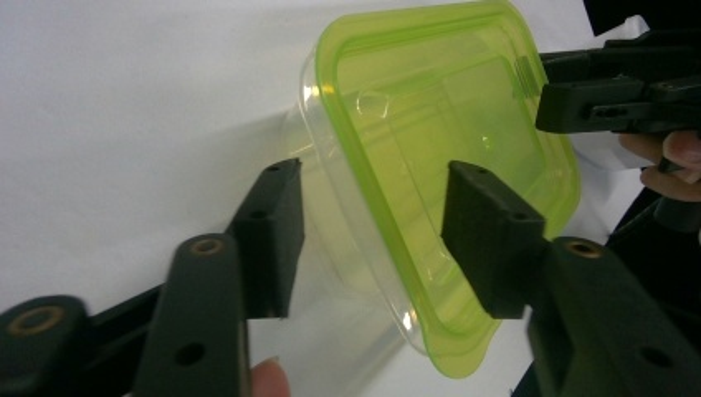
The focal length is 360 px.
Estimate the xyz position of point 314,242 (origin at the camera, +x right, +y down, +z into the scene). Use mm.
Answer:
(-14, 17, 142)

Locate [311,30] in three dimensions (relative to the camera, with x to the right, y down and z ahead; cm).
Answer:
(-1.8, -7.6, 16.1)

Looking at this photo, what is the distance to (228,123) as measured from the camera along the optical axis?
0.128m

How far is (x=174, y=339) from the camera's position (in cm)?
5.2

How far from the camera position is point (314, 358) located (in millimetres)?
133

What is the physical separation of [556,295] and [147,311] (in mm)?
79

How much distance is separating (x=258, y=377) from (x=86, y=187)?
71mm

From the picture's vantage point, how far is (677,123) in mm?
159

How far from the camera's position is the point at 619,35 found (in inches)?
11.55

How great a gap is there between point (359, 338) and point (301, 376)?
2.9cm

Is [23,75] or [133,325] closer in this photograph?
[133,325]

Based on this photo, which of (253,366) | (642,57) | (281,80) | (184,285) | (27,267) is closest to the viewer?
(184,285)

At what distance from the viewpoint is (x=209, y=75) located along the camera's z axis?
12.7cm

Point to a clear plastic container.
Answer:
(331,240)

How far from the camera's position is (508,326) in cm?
21.7

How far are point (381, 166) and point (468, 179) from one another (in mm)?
71

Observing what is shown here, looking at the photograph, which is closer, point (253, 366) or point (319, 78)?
point (319, 78)

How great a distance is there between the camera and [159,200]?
10.9cm
